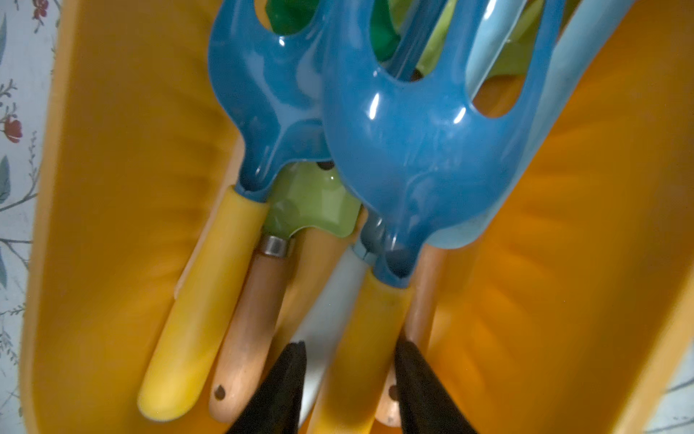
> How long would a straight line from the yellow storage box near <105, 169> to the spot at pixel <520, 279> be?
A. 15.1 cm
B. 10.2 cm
A.
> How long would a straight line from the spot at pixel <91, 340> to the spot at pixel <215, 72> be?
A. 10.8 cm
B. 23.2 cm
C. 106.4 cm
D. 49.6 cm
A.
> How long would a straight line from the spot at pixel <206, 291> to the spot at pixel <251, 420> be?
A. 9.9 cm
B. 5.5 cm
B.
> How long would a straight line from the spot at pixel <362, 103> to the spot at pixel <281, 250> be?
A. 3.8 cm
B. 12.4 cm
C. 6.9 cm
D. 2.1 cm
C.
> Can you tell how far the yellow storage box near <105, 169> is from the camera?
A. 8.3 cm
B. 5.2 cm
A.
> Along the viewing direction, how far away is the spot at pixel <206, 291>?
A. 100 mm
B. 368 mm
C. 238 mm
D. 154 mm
A.
